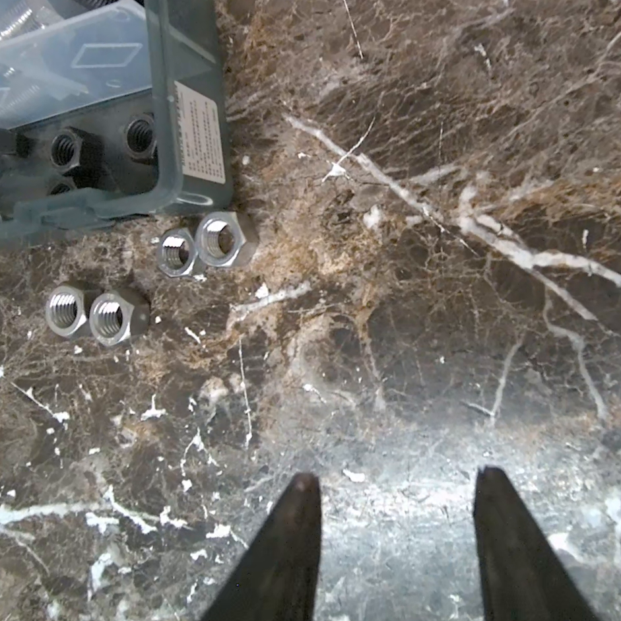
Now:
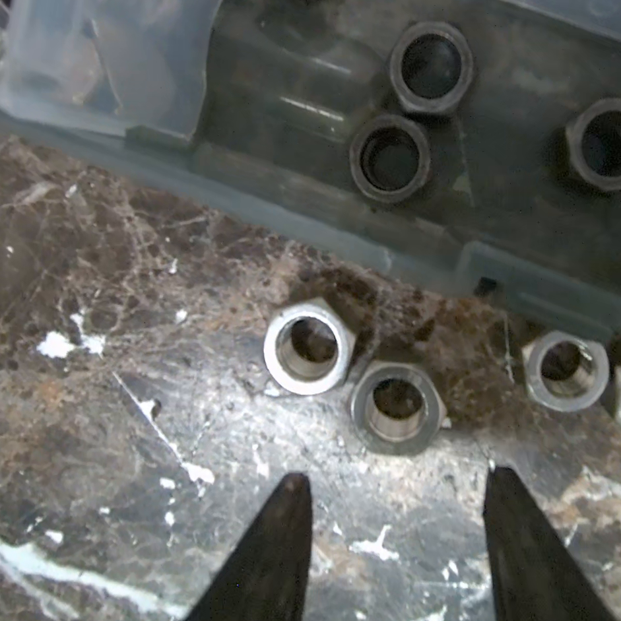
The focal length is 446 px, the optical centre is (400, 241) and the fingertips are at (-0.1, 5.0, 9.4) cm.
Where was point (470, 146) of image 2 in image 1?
[114, 173]
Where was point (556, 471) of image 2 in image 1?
[218, 315]
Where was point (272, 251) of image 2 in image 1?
[55, 277]
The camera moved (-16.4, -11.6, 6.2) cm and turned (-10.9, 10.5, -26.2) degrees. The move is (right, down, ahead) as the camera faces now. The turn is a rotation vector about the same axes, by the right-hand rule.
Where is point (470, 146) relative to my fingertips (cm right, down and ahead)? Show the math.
Same point in image 1: (114, 173)
Lens distortion: small
Without the rotation = (114, 173) rotated by (10.9, -10.5, 26.2) degrees = (52, -106)
Disparity in x = 52 - 470 = -418 px
Pixels from centre = 52 - 400 = -348 px
Depth = (focal length * move right - pixels from centre * move ahead) / disparity = (446 * (-16.4) - (-348) * 6.2) / (-418) = (-7314.4 - (-2157.6)) / (-418) = -5156.8 / (-418) = 12.3 cm
Right of the camera = (x - centre x) * depth / focal length = (470 - 400) * 12.3 / 446 = 1.9 cm
Down from the camera = (y - centre y) * depth / focal length = (146 - 241) * 12.3 / 446 = -2.6 cm
From the fingertips = (right, down, depth) - fingertips = (1.9, -2.6, 12.3) - (-0.1, 5.0, 9.4) = (2.0, -7.6, 2.9) cm
Between the fingers? no
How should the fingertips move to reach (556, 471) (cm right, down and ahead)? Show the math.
Same point in image 1: (218, 315)
Lens distortion: small
Without the rotation = (218, 315) rotated by (10.9, -10.5, 26.2) degrees = (119, 118)
Disparity in x = 119 - 556 = -437 px
Pixels from centre = 119 - 400 = -281 px
Depth = (focal length * move right - pixels from centre * move ahead) / disparity = (446 * (-16.4) - (-281) * 6.2) / (-437) = (-7314.4 - (-1742.2)) / (-437) = -5572.2 / (-437) = 12.8 cm
Right of the camera: about 4.5 cm
Down from the camera: about 6.1 cm
From the fingertips = (right, down, depth) - fingertips = (4.5, 6.1, 12.8) - (-0.1, 5.0, 9.4) = (4.6, 1.1, 3.4) cm
Between the fingers? no
